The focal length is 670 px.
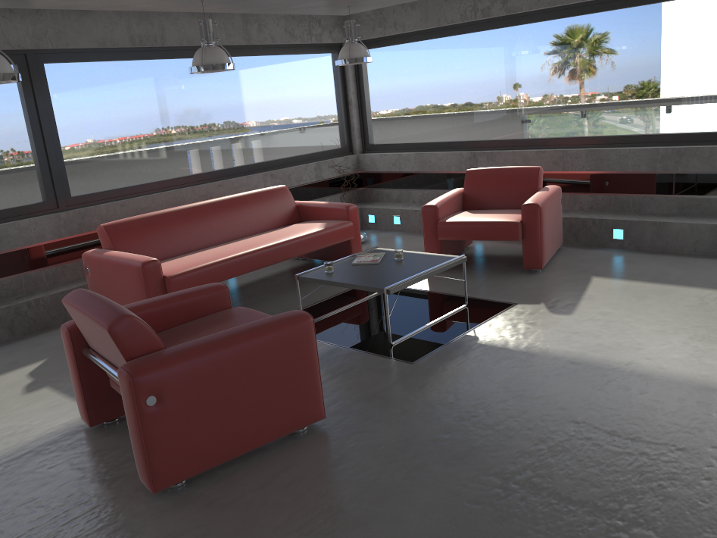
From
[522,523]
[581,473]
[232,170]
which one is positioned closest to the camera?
[522,523]

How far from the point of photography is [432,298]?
5.86m

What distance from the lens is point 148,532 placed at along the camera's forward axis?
9.71 feet

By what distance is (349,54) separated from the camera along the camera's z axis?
6.77 metres

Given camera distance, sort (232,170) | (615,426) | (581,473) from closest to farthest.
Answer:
(581,473), (615,426), (232,170)

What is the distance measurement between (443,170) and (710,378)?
5.10 metres

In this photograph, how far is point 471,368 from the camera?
4.33 metres

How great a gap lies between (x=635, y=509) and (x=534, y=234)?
3.67 meters

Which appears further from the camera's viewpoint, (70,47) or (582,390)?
(70,47)

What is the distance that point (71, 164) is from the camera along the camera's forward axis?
21.6ft

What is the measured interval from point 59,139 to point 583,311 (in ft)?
16.4

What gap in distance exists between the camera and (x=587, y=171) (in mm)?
7286

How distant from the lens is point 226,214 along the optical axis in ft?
22.4

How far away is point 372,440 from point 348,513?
2.09ft

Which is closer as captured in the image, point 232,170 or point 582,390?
point 582,390

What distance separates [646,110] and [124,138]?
539 cm

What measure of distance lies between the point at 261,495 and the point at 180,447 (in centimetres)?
46

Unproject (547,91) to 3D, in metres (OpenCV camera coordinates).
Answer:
(2.11, -1.99, 7.55)

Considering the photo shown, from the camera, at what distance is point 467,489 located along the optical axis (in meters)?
3.05

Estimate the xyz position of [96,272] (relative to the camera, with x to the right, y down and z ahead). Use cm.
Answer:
(-228, 3, 582)

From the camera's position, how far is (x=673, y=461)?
3106mm

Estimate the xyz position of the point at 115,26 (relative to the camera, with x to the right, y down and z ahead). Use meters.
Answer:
(-2.40, -2.39, 6.63)

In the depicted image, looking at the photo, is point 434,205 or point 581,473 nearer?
point 581,473
